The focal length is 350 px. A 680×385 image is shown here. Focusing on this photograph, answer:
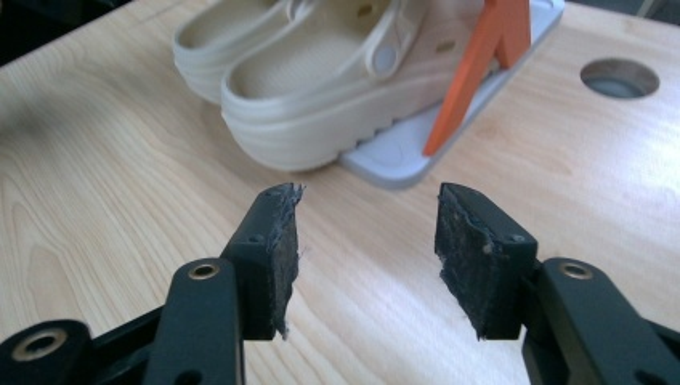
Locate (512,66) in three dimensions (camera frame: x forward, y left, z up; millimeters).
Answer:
(265, -132, 96)

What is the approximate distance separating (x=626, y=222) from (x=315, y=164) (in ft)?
0.603

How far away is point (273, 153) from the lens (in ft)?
0.711

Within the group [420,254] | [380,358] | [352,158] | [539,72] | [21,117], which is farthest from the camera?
[21,117]

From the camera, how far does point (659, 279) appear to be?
0.174 meters

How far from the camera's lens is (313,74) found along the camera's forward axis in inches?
9.75

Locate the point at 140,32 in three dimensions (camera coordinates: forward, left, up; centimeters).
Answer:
(42.4, 24.4, 19.5)

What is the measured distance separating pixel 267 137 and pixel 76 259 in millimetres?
162

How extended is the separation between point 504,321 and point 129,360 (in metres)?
0.076

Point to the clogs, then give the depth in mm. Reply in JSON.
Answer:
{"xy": [311, 89], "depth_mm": 199}

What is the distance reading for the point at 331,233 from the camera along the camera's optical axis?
21.9cm

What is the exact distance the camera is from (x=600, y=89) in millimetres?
262

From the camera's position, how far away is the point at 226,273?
69mm

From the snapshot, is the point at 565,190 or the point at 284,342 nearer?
the point at 284,342

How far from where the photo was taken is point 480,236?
3.08 inches

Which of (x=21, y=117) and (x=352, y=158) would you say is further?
(x=21, y=117)

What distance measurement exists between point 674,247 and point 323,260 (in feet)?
0.617

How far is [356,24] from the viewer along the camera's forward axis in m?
0.269
